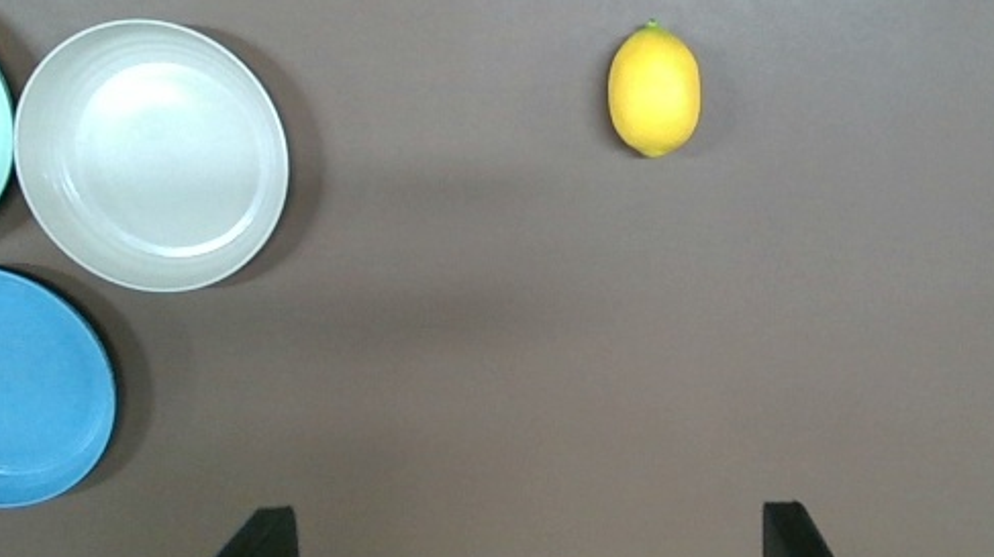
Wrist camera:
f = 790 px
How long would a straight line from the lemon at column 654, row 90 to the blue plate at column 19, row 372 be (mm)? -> 539 millimeters
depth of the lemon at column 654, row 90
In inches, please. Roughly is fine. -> 21 inches
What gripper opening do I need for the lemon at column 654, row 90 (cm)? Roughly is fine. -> 6 centimeters
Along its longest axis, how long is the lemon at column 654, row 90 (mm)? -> 93 millimeters
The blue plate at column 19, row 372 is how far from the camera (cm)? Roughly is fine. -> 62 centimeters
